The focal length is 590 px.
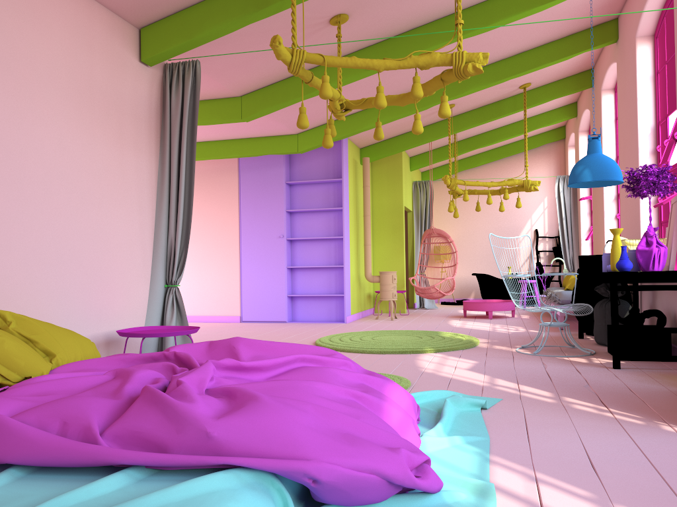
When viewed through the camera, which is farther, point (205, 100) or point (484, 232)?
point (484, 232)

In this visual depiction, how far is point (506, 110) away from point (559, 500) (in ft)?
28.9

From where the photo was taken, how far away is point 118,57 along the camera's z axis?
15.3 feet

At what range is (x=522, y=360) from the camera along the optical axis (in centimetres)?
542

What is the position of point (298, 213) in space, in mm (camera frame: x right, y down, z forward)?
(-677, -792, 9922)

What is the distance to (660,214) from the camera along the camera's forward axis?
6.68 metres

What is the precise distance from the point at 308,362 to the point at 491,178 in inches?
476

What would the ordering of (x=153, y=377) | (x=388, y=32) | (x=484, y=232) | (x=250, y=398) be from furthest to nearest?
(x=484, y=232) → (x=388, y=32) → (x=153, y=377) → (x=250, y=398)

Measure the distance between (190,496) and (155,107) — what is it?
4.19 meters

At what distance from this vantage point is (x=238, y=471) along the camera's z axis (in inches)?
72.5

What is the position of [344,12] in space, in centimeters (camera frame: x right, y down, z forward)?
(5, -237, 562)

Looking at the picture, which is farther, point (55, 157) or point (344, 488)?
point (55, 157)

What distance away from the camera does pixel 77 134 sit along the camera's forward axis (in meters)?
4.20

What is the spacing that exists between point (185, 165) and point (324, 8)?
1958mm

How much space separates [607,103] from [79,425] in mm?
9155

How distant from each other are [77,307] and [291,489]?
277cm

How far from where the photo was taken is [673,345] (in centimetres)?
551

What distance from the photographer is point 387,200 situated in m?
11.5

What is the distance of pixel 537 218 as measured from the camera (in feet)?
45.5

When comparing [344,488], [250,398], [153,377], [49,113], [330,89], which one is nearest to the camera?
[344,488]

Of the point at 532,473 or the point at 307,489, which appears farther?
the point at 532,473

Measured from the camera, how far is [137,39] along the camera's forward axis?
4.93 meters

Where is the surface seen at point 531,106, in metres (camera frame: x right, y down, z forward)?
(3.27, -2.61, 9.95)
